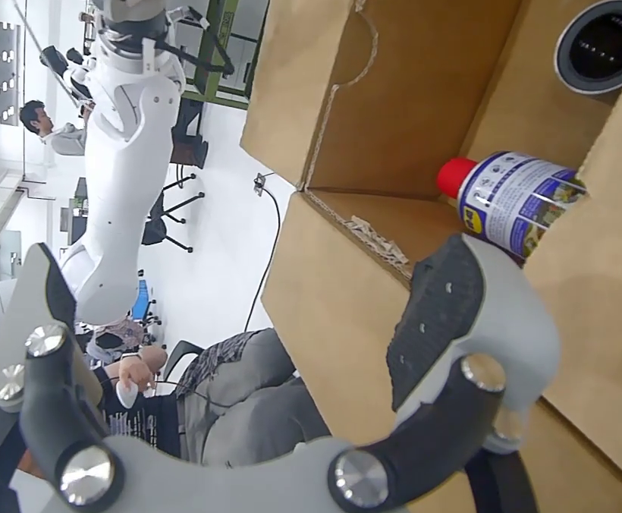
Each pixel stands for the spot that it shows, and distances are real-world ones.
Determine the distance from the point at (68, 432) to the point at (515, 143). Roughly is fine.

About 35 cm

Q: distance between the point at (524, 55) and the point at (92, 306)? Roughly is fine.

About 56 cm

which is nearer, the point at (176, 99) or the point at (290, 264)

The point at (290, 264)

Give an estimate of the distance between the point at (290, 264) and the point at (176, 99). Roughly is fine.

About 24 cm

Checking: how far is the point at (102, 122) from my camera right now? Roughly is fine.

About 38 cm

